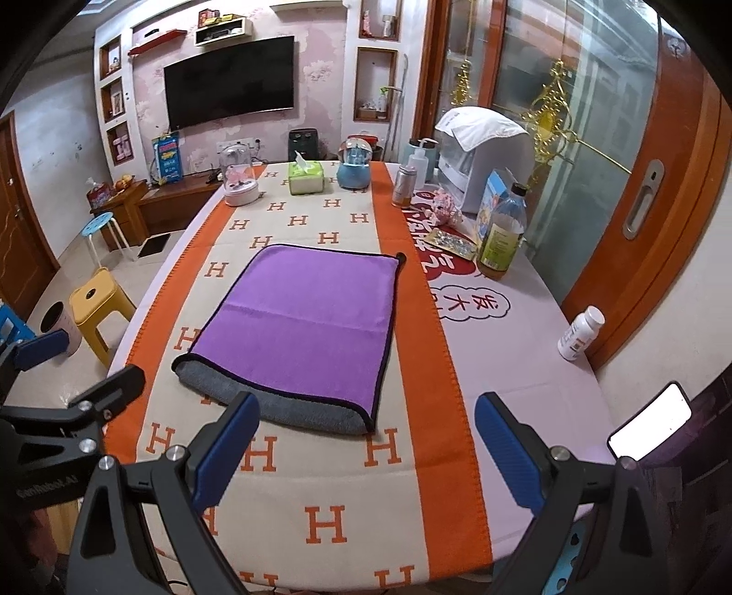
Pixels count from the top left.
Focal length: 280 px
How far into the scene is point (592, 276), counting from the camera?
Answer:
426 millimetres
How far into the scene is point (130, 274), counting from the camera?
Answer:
1549 millimetres
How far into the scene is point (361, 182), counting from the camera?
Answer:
751 millimetres
